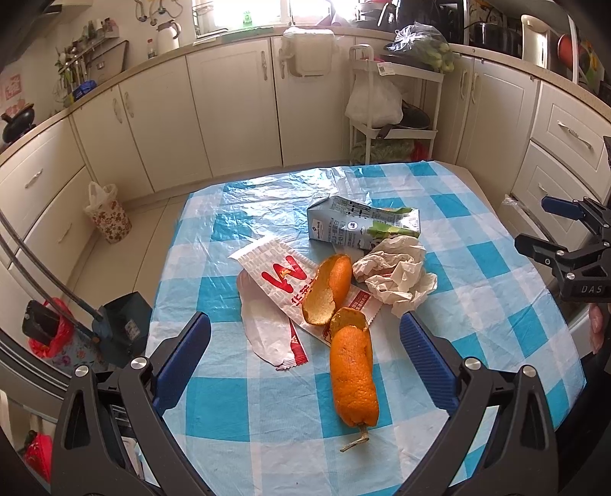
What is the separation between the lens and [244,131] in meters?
0.98

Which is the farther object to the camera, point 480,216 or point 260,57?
point 260,57

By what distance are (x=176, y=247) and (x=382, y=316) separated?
0.860 feet

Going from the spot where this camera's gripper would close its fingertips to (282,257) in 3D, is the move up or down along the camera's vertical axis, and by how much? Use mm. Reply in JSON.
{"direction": "up", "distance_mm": 25}

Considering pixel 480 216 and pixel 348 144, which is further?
pixel 348 144

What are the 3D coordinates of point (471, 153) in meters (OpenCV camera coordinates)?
(0.687, -0.387, 0.732)

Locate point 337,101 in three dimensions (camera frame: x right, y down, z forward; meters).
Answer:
(0.148, -0.661, 0.906)

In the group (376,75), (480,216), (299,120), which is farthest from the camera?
(299,120)

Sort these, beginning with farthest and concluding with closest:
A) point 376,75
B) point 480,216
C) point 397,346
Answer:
point 376,75 → point 480,216 → point 397,346

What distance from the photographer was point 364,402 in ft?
0.42

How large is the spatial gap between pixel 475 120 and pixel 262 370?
3.418 ft

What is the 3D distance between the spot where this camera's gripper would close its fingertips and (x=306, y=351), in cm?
7.9

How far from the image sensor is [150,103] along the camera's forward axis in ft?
2.48

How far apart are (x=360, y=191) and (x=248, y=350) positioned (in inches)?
10.66

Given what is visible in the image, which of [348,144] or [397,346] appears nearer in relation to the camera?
[397,346]

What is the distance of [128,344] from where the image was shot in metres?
0.53

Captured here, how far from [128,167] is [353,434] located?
1.39m

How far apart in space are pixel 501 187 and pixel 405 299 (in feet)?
2.68

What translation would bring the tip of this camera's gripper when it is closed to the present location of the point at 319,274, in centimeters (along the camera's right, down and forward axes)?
(1.5, -0.9, 9.1)

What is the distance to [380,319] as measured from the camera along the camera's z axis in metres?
0.20

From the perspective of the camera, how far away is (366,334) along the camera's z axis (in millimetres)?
175

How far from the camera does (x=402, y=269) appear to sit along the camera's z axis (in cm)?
19.5

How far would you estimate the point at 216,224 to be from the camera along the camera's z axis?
0.31 metres

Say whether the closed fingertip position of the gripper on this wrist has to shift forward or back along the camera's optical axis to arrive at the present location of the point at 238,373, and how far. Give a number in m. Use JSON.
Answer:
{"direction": "forward", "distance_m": 0.042}

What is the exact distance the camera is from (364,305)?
21.6 centimetres

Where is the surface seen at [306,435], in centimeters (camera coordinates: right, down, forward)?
(0.2, 14.1, 13.6)

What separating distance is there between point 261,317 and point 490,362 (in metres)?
0.23
